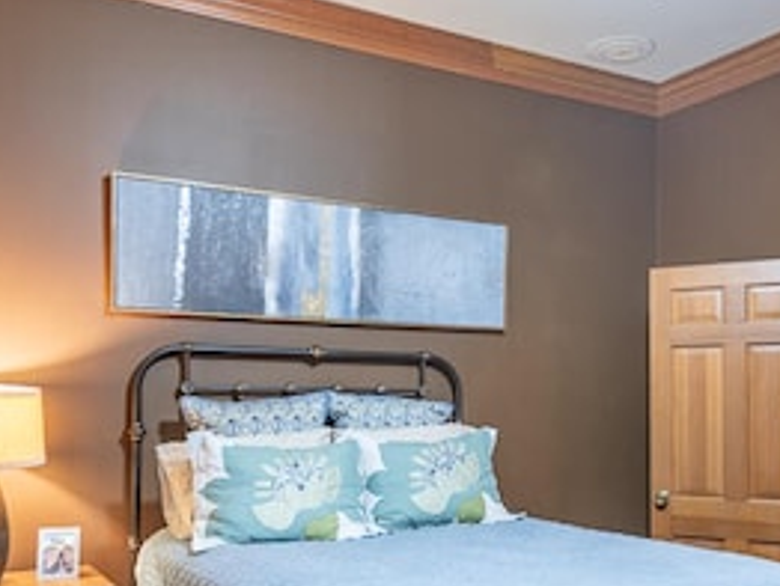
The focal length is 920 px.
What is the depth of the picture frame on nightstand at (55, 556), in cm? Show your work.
Edge pixels: (57, 525), (57, 580)
Actual span ≈ 18.0 cm
Apparent span = 580 - 525 = 55 px
Distance = focal length · actual span / apparent span = 920 · 18.0 / 55 = 301.1 cm
